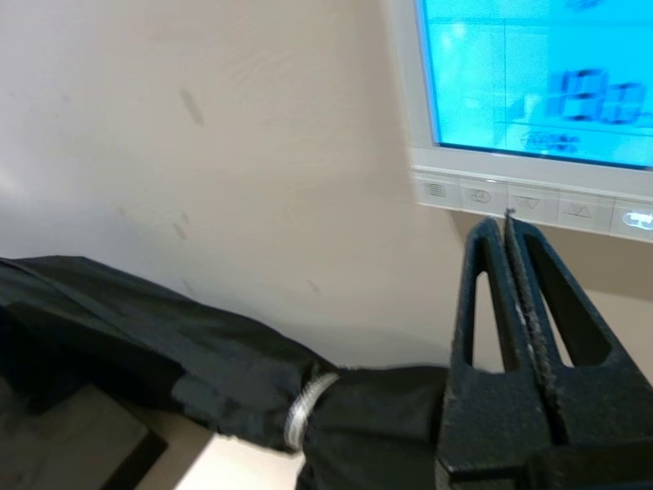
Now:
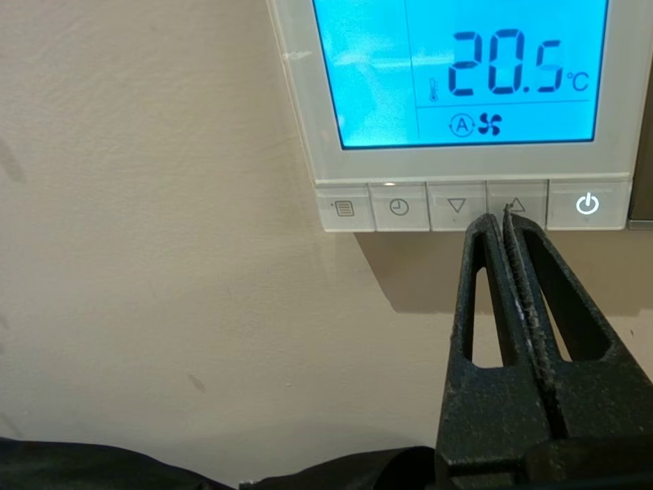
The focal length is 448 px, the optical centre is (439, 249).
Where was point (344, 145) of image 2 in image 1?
[439, 141]
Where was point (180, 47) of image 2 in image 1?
[318, 38]
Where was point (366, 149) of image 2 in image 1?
[457, 148]
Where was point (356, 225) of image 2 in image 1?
[444, 204]
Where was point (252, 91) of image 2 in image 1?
[372, 79]
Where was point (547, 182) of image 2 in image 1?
[614, 198]
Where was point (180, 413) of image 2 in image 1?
[301, 305]
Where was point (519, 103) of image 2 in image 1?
[596, 130]
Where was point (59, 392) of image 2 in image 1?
[219, 273]
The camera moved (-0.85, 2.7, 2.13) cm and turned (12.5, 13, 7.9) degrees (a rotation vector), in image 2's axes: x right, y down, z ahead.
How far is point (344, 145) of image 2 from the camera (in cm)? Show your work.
Match in image 1: (439, 141)
Lens distortion: small
Corrected for the turn = (439, 141) rotated by (-12.5, -13, -7.9) degrees = (329, 247)
Shift in y = 247 − 145 = 102 px
Pixels from centre = 247 − 249 = -2 px
Depth = (focal length × move down − pixels from centre × move ahead) / shift = (448 × 2.7 − (-2) × 2.13) / 102 = (1209.6 − (-4.26)) / 102 = 1213.86 / 102 = 11.9 cm
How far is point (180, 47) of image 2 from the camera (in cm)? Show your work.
Match in image 1: (318, 38)
Lens distortion: small
Corrected for the turn = (318, 38) rotated by (-12.5, -13, -7.9) degrees = (191, 159)
Shift in y = 159 − 47 = 112 px
Pixels from centre = 159 − 249 = -90 px
Depth = (focal length × move down − pixels from centre × move ahead) / shift = (448 × 2.7 − (-90) × 2.13) / 112 = (1209.6 − (-191.7)) / 112 = 1401.3 / 112 = 12.5 cm
